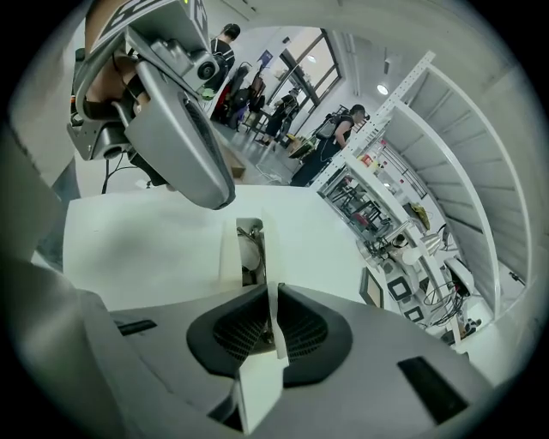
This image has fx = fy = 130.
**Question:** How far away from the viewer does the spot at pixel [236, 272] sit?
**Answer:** 12.8 centimetres

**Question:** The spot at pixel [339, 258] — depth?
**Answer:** 32.4 centimetres

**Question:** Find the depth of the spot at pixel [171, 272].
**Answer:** 10.3 centimetres

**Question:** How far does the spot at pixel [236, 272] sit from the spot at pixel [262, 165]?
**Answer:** 206.7 centimetres

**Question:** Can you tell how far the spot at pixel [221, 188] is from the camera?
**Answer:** 7.4 centimetres

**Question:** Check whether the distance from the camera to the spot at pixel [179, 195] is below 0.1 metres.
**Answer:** no

